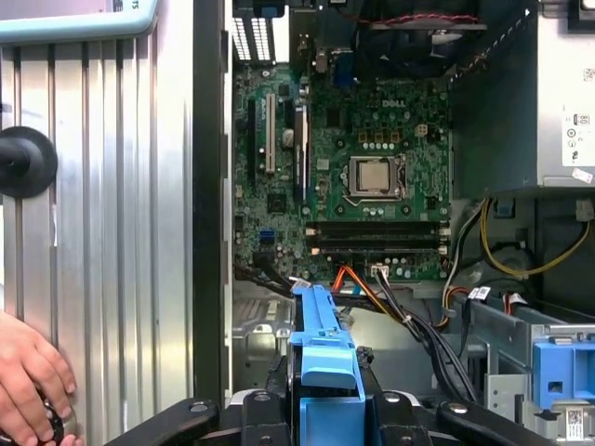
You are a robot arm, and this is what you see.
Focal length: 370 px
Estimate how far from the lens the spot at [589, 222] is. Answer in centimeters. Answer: 34.7 cm from the camera.
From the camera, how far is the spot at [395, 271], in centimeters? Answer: It's about 41.7 cm away.
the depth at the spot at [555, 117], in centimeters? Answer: I'd say 27.8 cm.
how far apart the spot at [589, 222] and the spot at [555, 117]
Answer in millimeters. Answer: Roughly 134 mm in a straight line.
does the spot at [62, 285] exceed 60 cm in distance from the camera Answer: No
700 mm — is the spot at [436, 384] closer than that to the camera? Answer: Yes
